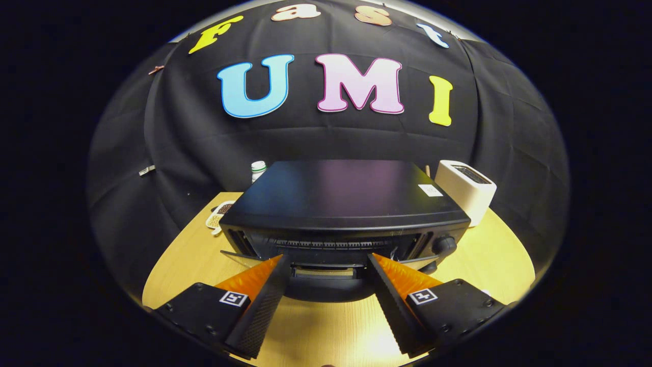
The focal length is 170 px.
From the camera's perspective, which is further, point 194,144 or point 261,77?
point 194,144

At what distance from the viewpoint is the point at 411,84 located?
0.53 m

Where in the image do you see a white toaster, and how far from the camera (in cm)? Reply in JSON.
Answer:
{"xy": [466, 188], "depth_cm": 34.2}

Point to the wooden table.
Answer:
(484, 255)

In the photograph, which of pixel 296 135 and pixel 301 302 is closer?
pixel 301 302

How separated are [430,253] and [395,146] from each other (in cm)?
60.1

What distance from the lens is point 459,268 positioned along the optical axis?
24.8cm

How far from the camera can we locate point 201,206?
69.7 cm

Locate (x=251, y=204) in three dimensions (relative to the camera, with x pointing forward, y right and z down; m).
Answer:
(0.203, -0.105, 0.022)

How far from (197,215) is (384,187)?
1.981 feet

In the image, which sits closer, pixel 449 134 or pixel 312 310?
pixel 312 310

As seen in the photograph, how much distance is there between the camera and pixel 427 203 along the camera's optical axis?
19.4cm

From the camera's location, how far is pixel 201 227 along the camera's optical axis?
1.299 ft

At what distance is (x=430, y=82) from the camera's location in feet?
1.69

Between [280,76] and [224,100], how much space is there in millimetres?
264

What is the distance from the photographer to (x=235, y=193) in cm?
60.3

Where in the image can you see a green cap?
[258, 169]

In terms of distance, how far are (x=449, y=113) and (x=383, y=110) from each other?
0.39 metres

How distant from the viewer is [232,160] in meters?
0.64

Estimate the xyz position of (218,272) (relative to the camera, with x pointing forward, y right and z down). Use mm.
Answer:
(263, -247, 209)

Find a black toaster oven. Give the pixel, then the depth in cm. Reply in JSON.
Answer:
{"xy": [346, 196], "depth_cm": 21.7}
